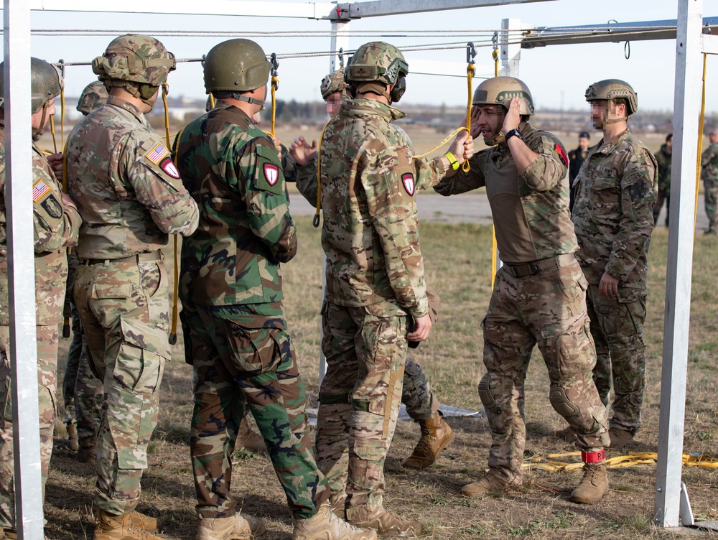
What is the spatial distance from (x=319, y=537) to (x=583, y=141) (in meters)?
14.4

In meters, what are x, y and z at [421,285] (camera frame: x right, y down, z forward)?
(0.33, 0.08, 4.37)

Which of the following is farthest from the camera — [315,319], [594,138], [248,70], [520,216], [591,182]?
[594,138]

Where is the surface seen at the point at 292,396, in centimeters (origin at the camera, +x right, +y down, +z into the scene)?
(-34, 64, 423)

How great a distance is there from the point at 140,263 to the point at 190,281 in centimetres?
27

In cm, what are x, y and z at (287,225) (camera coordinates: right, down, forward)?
(-35, -22, 411)

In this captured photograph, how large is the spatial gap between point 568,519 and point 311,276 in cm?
948

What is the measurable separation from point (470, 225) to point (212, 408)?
17239 mm

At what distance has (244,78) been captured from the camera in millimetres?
4152

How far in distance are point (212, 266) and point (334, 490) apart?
159 cm

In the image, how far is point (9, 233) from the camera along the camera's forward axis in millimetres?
3473

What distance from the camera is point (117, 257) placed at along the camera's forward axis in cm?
416

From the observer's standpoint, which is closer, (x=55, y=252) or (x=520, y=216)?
(x=55, y=252)

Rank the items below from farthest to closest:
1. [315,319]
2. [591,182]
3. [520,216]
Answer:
1. [315,319]
2. [591,182]
3. [520,216]

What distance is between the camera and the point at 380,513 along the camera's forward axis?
4.53 m

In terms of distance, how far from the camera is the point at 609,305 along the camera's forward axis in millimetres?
6195

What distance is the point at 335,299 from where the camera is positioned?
452 cm

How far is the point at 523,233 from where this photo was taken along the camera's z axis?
5059mm

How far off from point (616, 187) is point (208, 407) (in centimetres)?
339

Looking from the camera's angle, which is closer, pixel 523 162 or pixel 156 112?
pixel 523 162

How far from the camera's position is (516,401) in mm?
5328

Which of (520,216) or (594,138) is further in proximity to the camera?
(594,138)

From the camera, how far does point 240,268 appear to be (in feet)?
13.5
